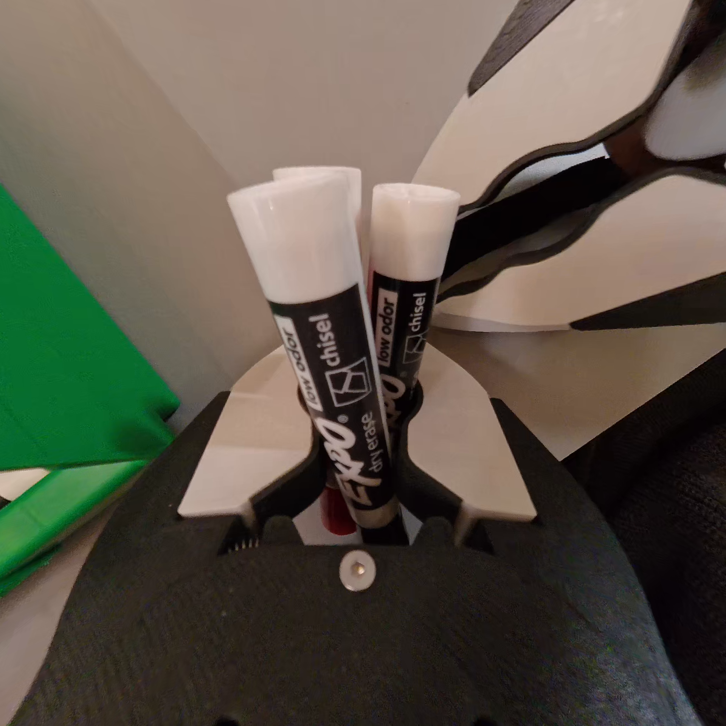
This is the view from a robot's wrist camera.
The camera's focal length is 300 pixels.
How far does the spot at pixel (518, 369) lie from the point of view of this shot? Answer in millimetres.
approximately 151 millimetres

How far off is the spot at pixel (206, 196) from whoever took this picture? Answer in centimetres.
approximately 14.2 centimetres

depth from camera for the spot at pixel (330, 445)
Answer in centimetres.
approximately 7.2 centimetres

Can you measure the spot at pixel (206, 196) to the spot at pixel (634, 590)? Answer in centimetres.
approximately 18.9 centimetres

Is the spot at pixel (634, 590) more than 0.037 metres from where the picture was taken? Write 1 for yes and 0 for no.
1

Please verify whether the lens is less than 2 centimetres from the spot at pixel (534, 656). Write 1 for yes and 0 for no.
0

